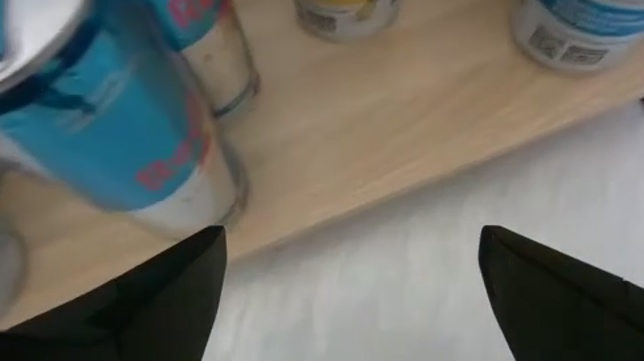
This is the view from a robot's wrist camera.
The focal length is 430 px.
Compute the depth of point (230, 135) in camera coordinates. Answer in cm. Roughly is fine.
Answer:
Roughly 21cm.
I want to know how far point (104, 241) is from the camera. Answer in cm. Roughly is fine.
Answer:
Point (104, 241) sits about 20cm away.
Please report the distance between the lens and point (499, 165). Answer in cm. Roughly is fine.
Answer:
It's 25cm away.
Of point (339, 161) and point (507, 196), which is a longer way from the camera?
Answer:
Point (507, 196) is the more distant one.
